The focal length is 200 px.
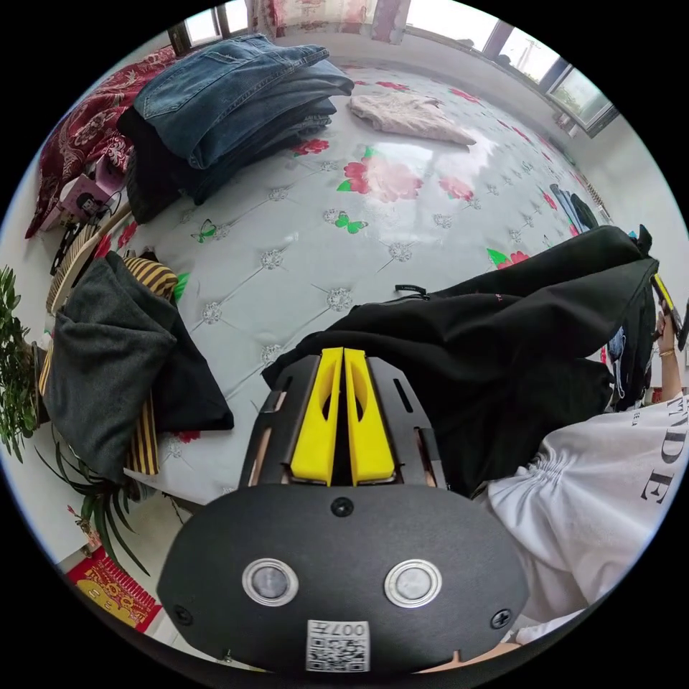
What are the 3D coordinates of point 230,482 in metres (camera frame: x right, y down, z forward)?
(-0.185, 0.211, 0.251)

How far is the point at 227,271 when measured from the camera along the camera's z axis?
10.91 inches

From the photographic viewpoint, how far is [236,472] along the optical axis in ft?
0.832

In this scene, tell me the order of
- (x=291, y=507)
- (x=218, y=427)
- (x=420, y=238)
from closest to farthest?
(x=291, y=507)
(x=218, y=427)
(x=420, y=238)

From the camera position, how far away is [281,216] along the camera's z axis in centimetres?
28.9

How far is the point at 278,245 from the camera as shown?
11.24 inches

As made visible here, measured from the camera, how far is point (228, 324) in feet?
0.894

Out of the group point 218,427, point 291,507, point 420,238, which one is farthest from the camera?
point 420,238

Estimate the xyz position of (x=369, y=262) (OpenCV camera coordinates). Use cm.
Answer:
(3.6, -13.7, 29.3)

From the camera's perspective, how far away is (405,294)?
11.45 inches

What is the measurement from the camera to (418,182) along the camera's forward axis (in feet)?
1.028

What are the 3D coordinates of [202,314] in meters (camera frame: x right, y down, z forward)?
(-0.227, -0.058, 0.270)

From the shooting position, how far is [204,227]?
0.278 m

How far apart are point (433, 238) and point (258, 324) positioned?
0.323 metres

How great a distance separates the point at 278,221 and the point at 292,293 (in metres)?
0.140

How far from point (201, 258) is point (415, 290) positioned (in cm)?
36.4

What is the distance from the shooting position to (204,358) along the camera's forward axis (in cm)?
26.6

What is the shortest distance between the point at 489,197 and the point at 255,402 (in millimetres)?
654

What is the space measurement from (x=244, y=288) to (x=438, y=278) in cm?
30.8

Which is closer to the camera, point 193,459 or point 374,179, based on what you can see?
point 193,459

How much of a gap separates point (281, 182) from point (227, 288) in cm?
23.3

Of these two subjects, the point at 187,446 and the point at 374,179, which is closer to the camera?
the point at 187,446

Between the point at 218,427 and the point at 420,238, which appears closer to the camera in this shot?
the point at 218,427
